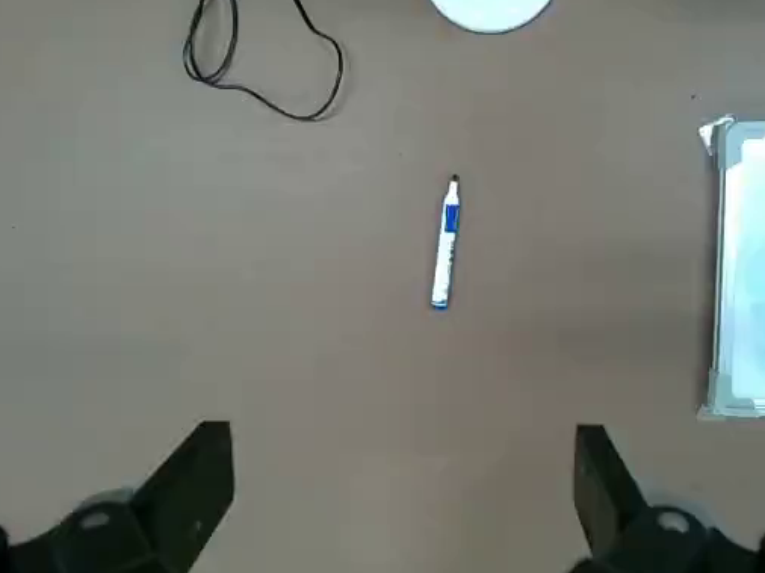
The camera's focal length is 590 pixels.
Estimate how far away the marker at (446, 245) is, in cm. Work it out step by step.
True size ≈ 13.6 cm
Opposite edges: (439, 309), (455, 175)
Size in pixels = √((455 - 439)² + (309 - 175)²) = 135 px
Distance from the camera = focal length · true size / size in pixels = 590 · 13.6 / 135 = 59.4 cm
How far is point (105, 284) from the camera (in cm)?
62.1
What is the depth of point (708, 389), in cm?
60.3
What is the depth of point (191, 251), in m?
0.615
